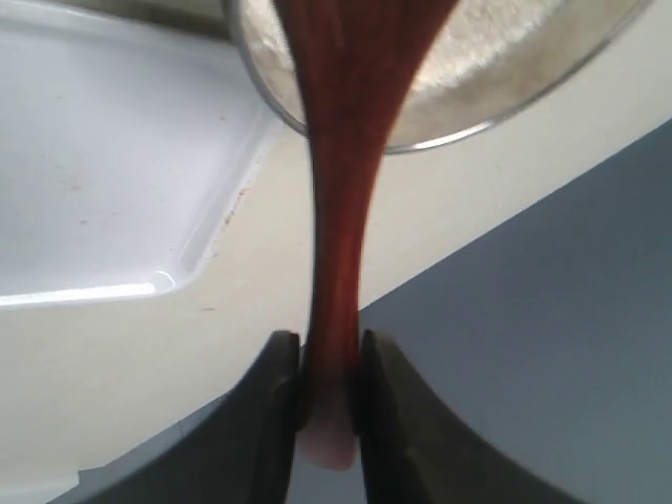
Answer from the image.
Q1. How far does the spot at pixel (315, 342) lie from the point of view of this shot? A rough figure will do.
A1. 111 millimetres

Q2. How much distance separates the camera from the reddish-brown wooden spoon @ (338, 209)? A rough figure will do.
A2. 101 millimetres

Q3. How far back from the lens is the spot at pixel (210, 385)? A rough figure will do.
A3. 553 millimetres

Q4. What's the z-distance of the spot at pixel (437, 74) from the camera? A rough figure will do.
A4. 187 millimetres

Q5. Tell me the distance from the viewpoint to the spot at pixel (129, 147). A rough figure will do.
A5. 225 millimetres

